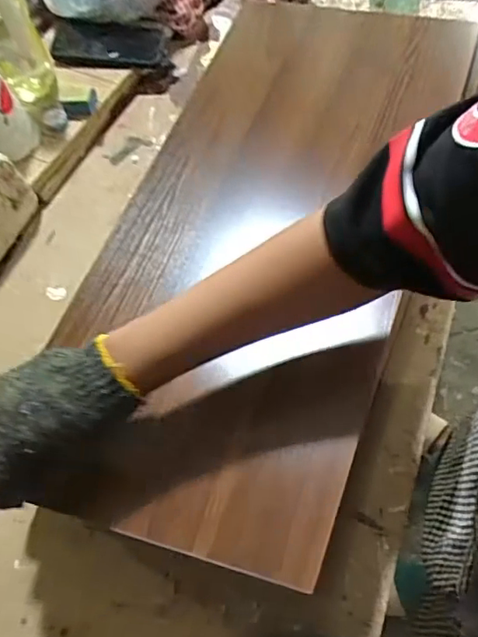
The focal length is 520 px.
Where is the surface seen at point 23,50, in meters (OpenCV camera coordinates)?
(-0.285, -0.354, 0.857)

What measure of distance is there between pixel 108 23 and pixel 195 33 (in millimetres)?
147

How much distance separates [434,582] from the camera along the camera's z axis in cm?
51.9

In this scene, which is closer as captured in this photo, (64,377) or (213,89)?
(64,377)

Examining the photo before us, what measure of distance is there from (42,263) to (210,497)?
48.4cm

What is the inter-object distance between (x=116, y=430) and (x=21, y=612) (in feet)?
0.775

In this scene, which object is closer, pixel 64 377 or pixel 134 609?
pixel 64 377

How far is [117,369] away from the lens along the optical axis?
0.406 metres

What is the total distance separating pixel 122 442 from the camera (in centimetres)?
47.5

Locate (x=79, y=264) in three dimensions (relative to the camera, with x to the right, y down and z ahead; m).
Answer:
(-0.208, -0.062, 0.775)

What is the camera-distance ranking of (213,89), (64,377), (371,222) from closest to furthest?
(371,222) < (64,377) < (213,89)

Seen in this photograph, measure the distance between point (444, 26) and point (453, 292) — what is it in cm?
50.0

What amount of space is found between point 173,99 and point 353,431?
0.702m

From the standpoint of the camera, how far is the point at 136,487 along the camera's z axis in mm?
472

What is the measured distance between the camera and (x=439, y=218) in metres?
0.322

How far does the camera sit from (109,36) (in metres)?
1.002

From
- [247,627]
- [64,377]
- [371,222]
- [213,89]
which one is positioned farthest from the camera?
[213,89]

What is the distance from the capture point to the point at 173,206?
62.4 centimetres

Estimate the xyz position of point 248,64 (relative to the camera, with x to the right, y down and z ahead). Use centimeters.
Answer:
(2.2, -31.2, 73.3)

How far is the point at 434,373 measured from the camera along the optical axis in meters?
0.560

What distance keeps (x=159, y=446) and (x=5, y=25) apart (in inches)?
25.70

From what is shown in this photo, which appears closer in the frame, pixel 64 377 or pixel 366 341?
pixel 64 377

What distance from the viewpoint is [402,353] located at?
57.5 centimetres
